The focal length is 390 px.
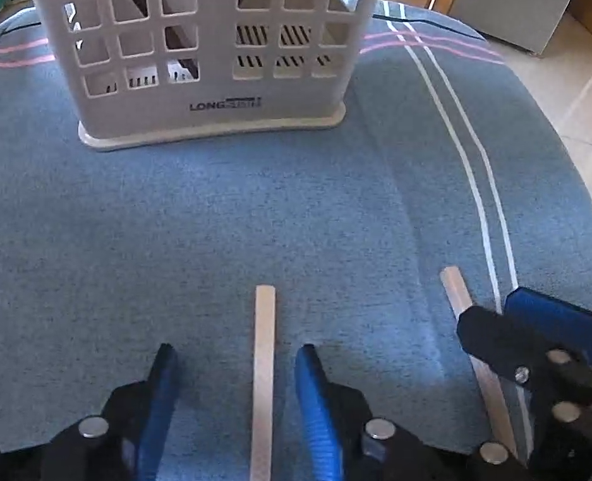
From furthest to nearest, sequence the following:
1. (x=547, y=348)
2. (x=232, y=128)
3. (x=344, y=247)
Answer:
1. (x=232, y=128)
2. (x=344, y=247)
3. (x=547, y=348)

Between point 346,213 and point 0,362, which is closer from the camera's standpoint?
point 0,362

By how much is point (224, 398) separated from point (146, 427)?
4.3 centimetres

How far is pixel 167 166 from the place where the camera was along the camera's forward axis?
0.16m

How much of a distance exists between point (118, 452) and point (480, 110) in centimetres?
23.7

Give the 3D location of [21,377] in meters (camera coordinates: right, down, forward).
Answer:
(-0.093, 0.047, 0.103)

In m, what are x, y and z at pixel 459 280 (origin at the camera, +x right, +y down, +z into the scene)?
(0.070, 0.016, 0.154)

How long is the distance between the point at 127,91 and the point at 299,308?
113 millimetres

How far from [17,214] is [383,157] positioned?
0.557ft

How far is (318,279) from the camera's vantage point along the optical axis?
0.14m

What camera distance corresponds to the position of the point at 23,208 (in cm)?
13.6

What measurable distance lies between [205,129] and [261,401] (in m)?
0.12

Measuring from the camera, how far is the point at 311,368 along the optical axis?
0.11 meters

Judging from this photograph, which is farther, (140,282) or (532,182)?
(532,182)

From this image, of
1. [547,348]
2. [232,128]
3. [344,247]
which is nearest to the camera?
[547,348]

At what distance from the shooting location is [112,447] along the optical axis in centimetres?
6.7

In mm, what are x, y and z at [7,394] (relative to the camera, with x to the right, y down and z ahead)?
(-97, 53, 98)

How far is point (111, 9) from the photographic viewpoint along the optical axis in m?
0.11

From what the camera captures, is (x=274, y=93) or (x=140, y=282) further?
(x=274, y=93)

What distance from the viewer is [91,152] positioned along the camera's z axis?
160 millimetres

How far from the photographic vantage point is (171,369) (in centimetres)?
10.8

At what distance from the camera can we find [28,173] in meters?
0.14

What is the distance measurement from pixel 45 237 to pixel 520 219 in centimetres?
21.9
